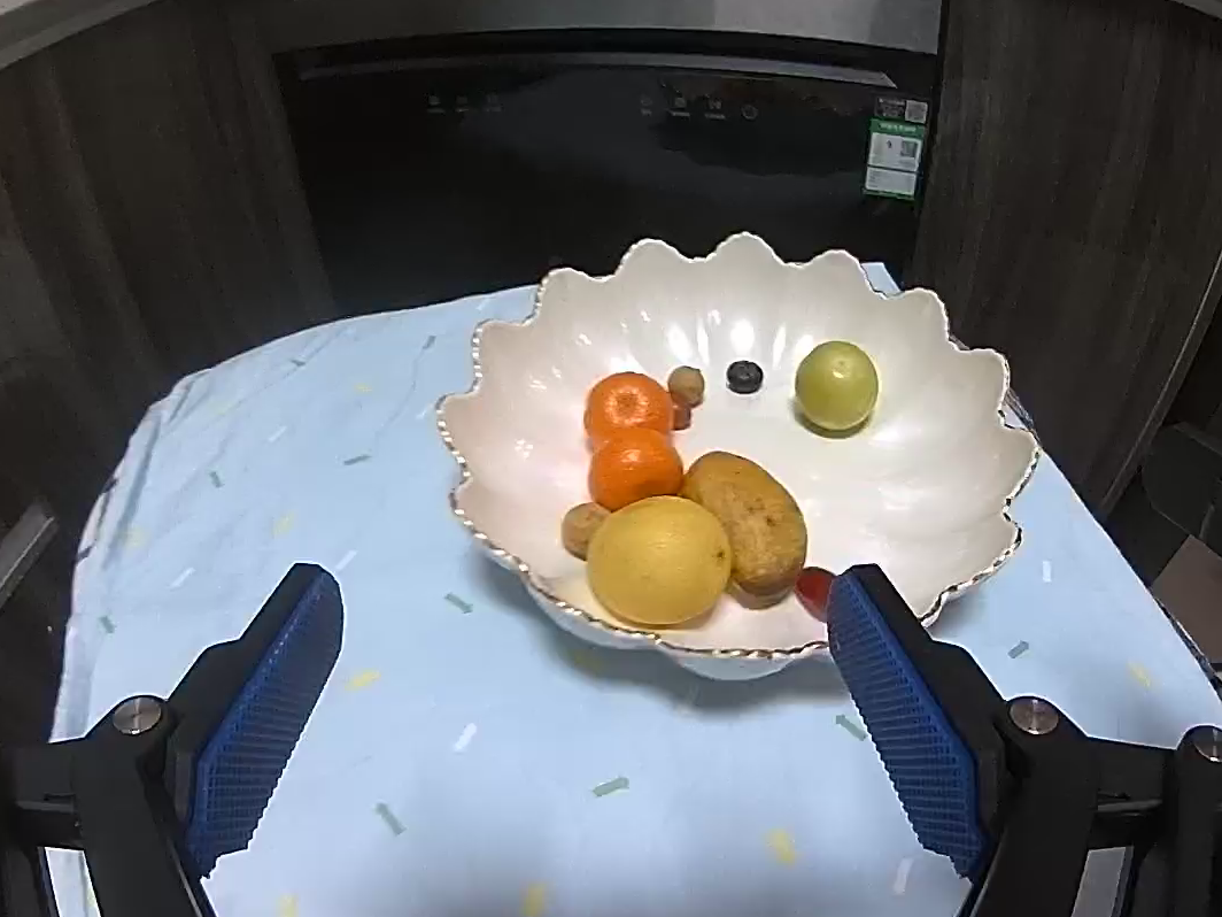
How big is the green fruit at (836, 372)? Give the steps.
Real size ≈ 4.9 cm
Edges: (836, 340), (836, 431)
Size in pixels = 431 − 340 = 91 px
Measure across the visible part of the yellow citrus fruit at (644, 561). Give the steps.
Real size ≈ 5.8 cm
Edges: (587, 561), (731, 561)
Size in pixels = 731 − 587 = 144 px
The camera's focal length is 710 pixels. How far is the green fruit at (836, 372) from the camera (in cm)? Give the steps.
Depth = focal length × real size / size in pixels = 710 × 4.9 / 91 = 38.2 cm
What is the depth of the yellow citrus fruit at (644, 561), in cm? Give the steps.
Depth = focal length × real size / size in pixels = 710 × 5.8 / 144 = 28.6 cm
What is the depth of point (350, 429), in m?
0.414
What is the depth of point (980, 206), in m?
0.505
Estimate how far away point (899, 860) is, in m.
0.204
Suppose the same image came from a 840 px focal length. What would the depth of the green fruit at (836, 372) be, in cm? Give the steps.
Depth = focal length × real size / size in pixels = 840 × 4.9 / 91 = 45.2 cm
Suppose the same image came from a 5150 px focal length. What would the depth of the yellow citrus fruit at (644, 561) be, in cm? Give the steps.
Depth = focal length × real size / size in pixels = 5150 × 5.8 / 144 = 207.4 cm
